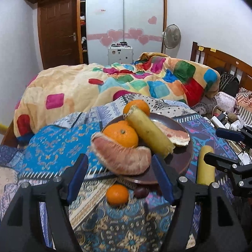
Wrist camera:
1. I need the actual distance from the surface at (162, 214) to the surface at (151, 87), not the on-screen one.
21.7 inches
2. Measure the straight-line distance from the surface at (91, 57) to the surface at (97, 53).
That's roughly 5.0 inches.
3. Which lies at a shorter distance from the camera: the surface at (91, 57) or the surface at (162, 214)?
The surface at (162, 214) is nearer the lens.
4. Could you check which is nearer to the camera, the surface at (172, 160) or the surface at (79, 201)?
The surface at (79, 201) is closer to the camera.
5. the depth at the surface at (97, 53)?
65.5 inches from the camera.
6. Estimate depth: the surface at (119, 29).
Depth: 58.6 inches.
